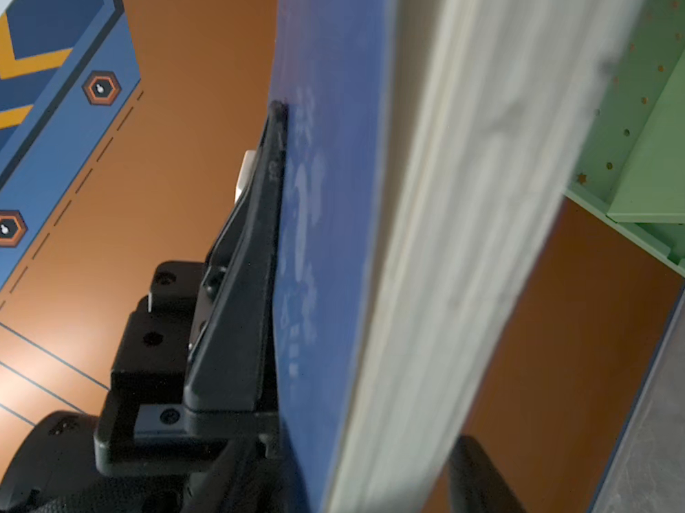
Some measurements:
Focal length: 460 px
* **the point at (73, 419) depth:** 21.8cm
* **distance from camera to the point at (135, 224):** 59.0cm
* **the point at (233, 483) z-depth:** 8.5cm
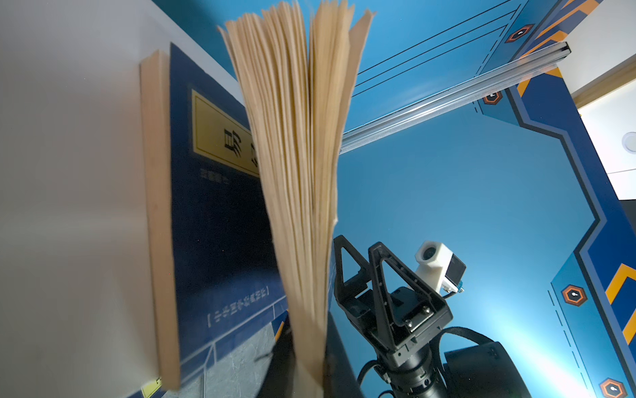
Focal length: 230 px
* **the point at (414, 201) depth:** 67.5cm
* **distance from camera to the point at (402, 184):** 68.6cm
* **the point at (572, 27) z-depth:** 51.6cm
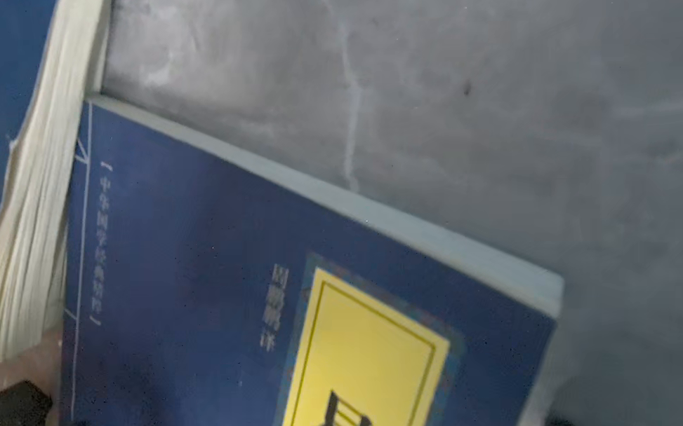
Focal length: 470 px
* **the point at (151, 270) depth:** 12.6cm
* **distance from camera to the point at (641, 356):** 9.1cm
* **the point at (142, 123) z-depth:** 11.7cm
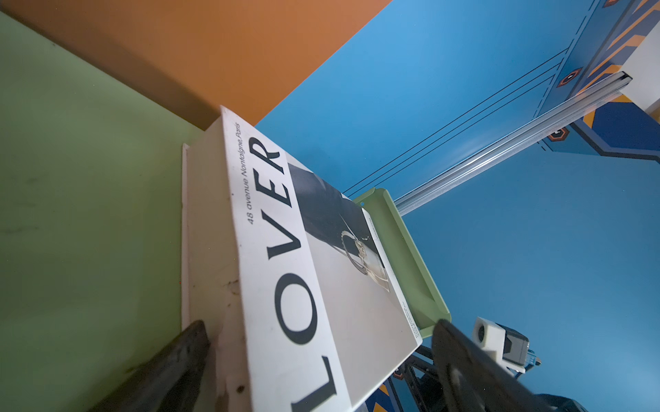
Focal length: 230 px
* **the point at (55, 265) depth:** 8.4cm
* **distance from camera to the point at (479, 102):** 46.4cm
* **the point at (221, 166) z-depth:** 13.0cm
